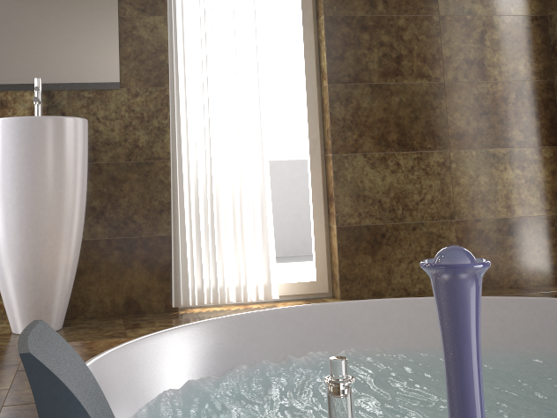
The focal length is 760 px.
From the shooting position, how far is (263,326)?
2.33 m

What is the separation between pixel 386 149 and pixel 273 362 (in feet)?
6.22

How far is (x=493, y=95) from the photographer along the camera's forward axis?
408 centimetres

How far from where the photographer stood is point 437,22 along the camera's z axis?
13.1 feet

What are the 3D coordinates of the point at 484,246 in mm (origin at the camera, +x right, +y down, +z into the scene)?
(1052, 180, 4074)

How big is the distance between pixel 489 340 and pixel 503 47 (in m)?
2.17

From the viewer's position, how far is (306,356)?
233cm

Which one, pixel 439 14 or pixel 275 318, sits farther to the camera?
pixel 439 14

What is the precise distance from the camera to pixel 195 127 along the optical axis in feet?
12.0

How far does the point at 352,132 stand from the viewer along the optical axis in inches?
153

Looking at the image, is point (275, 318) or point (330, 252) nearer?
point (275, 318)

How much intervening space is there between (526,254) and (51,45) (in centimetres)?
264

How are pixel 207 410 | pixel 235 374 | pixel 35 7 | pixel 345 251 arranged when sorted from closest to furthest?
pixel 207 410 < pixel 235 374 < pixel 35 7 < pixel 345 251

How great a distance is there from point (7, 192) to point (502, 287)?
2.51 meters

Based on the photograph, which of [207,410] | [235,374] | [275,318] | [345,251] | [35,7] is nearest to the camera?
[207,410]

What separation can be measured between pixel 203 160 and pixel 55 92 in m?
0.78

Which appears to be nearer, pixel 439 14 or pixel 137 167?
pixel 137 167

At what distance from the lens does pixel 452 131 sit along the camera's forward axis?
402 cm

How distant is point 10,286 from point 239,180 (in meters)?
1.16

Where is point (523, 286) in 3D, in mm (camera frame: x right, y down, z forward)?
(1256, 380, 4128)

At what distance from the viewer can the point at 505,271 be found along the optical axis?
161 inches

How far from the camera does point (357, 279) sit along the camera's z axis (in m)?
3.91

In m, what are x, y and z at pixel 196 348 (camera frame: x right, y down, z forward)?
(-0.23, 0.37, 2.14)
